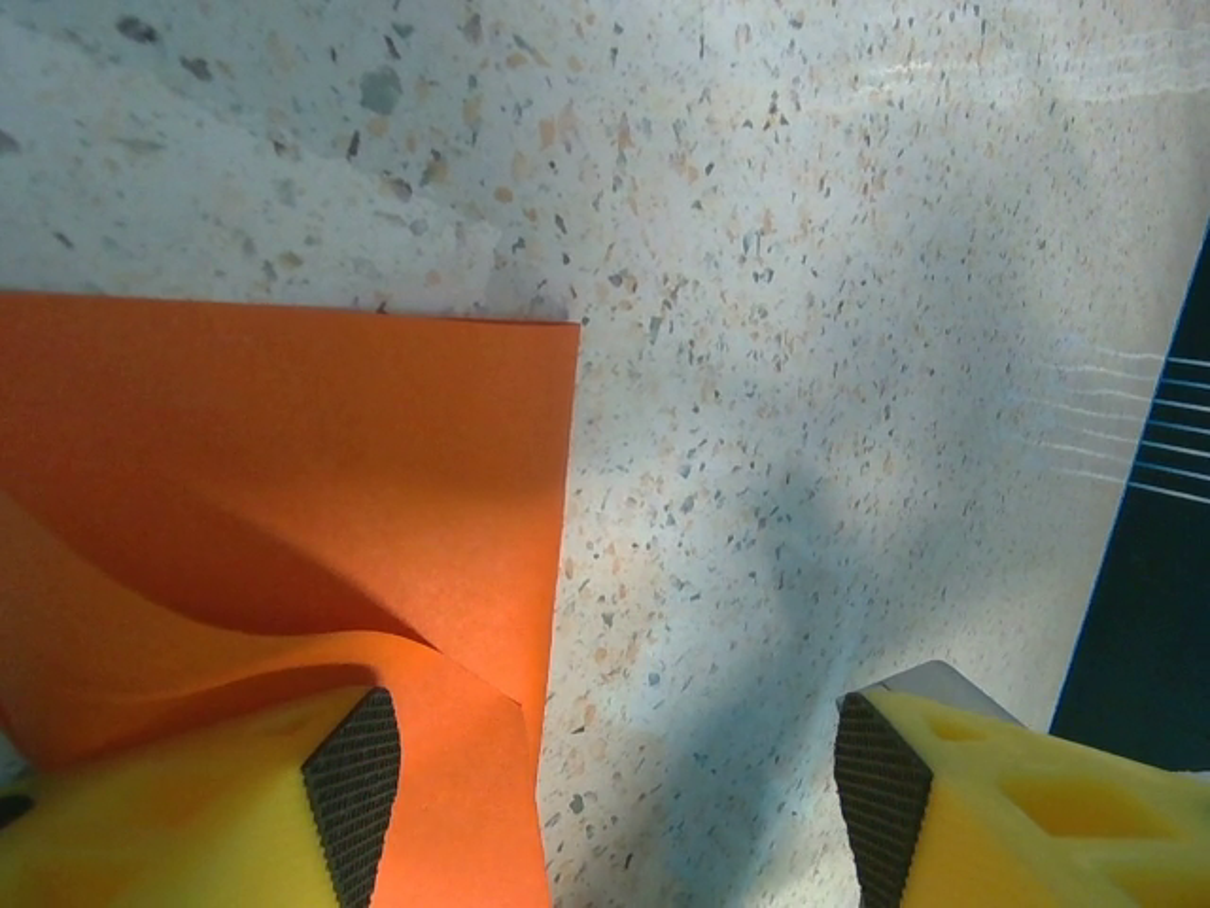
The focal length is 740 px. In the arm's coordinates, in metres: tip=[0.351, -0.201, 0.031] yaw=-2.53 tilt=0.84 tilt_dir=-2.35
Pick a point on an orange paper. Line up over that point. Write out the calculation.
Orange paper: pixel (261, 506)
Where the gripper would land: (506, 656)
Gap right in the picture ≈ -0.030 m
Gap up in the picture ≈ 0.033 m
Picture right, in the arm's axes = (cos(yaw), sin(yaw)) = (cos(-2.53), sin(-2.53)) = (-0.819, -0.574)
Picture up, in the arm's axes = (-sin(yaw), cos(yaw)) = (0.574, -0.819)
Move = gap right * picture right + gap up * picture up = -0.030 * (-0.819, -0.574) + 0.033 * (0.574, -0.819) = (0.044, -0.010) m
Target = tip + move = (0.351, -0.201) + (0.044, -0.010) = (0.395, -0.211) m
Distance to move = sqrt(0.044^2 + (-0.010)^2) = 0.045 m
Lined up before moving (within 0.02 m)? 0.045 >= 0.02, so no
